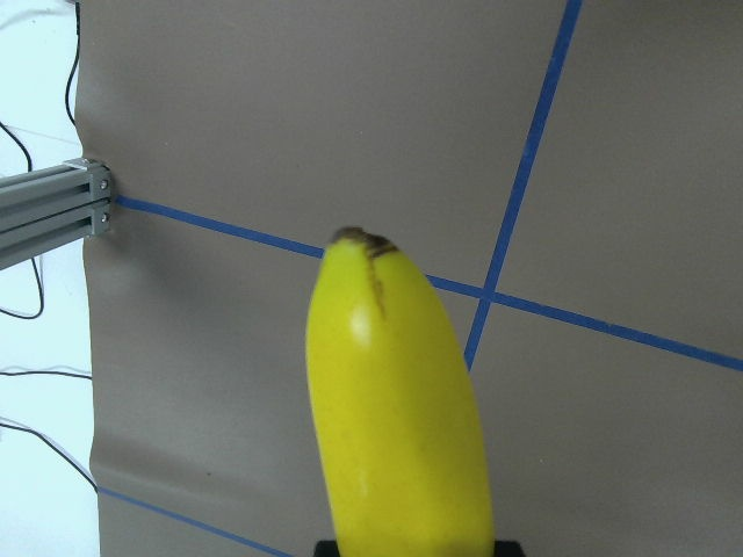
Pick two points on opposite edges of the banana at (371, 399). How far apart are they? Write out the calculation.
Physical size ≈ 4.2 cm
Edge pixels: (313, 409), (471, 383)
Apparent size = √((471 - 313)² + (409 - 383)²) = 160 px
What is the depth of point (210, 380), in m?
0.575
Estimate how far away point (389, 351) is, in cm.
13.0
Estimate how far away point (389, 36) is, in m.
0.412
